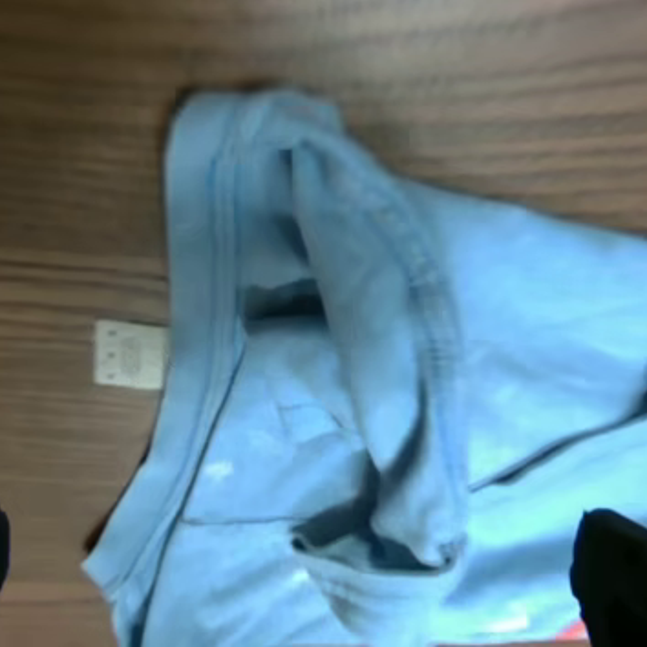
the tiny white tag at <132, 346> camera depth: 20 cm
